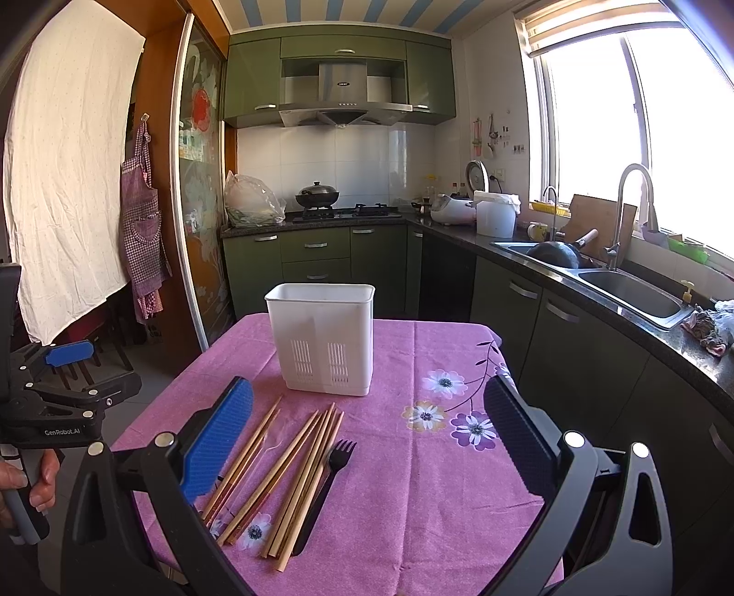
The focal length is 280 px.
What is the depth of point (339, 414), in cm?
37.3
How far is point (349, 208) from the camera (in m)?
2.244
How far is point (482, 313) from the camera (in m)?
1.077
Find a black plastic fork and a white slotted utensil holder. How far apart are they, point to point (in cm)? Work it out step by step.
Black plastic fork: pixel (332, 472), depth ≈ 27.9 cm
White slotted utensil holder: pixel (323, 337), depth ≈ 36.9 cm
Difference in the image plane ≈ 14.9 cm
Depth difference = 36.9 - 27.9 = 9.0 cm
Straight-line distance = sqrt(difference in the image plane^2 + depth difference^2) = sqrt(14.9^2 + 9.0^2) = 17.4 cm
